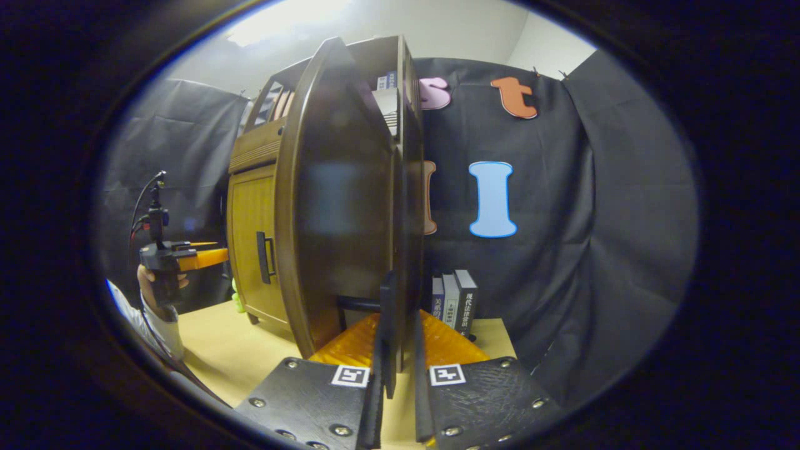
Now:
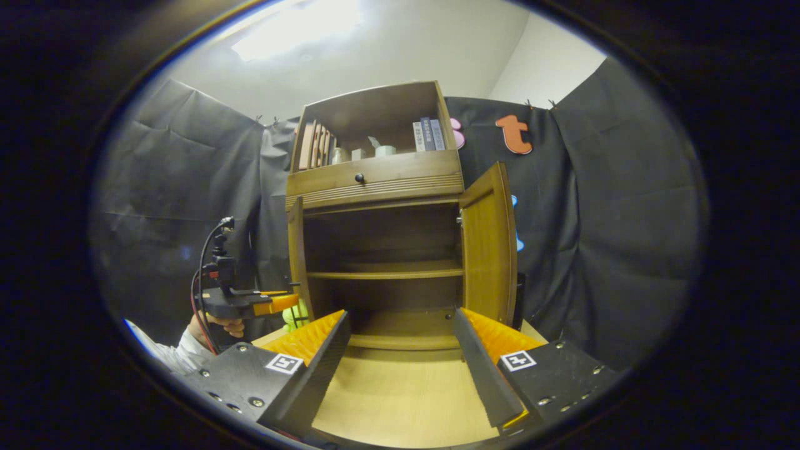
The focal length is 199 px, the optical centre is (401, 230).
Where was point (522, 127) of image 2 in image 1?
[525, 90]
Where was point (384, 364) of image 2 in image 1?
hidden
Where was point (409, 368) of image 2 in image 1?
hidden
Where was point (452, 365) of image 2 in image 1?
hidden
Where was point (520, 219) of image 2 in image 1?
[515, 195]
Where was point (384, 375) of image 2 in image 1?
hidden
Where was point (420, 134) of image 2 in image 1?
[386, 87]
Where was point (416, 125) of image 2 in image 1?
[381, 79]
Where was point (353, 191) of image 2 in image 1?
[276, 147]
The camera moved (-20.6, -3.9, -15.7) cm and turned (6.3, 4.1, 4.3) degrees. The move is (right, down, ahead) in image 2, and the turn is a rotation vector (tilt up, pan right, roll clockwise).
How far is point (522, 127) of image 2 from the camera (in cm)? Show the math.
In image 1: (525, 90)
Lens distortion: too large to triangulate
Depth ≈ 81.3 cm
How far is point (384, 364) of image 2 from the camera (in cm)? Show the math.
In image 1: hidden, so can't triangulate
Depth ≈ 51.3 cm
